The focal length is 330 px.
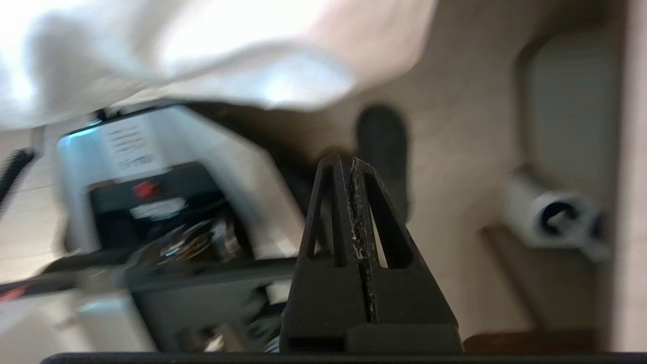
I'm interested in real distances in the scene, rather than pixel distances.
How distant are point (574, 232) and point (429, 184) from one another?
0.941 ft

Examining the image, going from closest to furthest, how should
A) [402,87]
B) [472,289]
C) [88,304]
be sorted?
[88,304] → [402,87] → [472,289]

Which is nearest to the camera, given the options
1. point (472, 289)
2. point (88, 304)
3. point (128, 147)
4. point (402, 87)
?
point (88, 304)

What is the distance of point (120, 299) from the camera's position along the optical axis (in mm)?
290

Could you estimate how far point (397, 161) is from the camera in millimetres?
718

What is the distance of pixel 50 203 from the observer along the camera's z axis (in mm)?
887

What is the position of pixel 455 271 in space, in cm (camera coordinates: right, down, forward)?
(34.4, 23.5, 85.4)

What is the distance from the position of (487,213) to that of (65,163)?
2.852 feet

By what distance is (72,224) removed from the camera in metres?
0.60

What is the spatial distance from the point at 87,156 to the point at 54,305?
333mm

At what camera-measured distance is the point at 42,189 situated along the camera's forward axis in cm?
86.9

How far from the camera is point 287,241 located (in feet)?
1.85

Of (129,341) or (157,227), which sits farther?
(157,227)

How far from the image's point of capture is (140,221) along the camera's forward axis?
0.59 m

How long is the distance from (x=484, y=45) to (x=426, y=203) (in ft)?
1.18

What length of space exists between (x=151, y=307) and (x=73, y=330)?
95 mm

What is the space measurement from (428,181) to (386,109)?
0.650ft

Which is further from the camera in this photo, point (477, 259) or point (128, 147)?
point (477, 259)

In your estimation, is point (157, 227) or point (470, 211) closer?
point (157, 227)

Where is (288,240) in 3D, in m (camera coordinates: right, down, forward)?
(-0.062, 0.101, 0.563)

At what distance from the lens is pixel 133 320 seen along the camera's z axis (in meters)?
0.29

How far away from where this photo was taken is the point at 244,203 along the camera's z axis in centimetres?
53.8

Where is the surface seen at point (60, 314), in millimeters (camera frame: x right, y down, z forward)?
(-249, 125, 305)
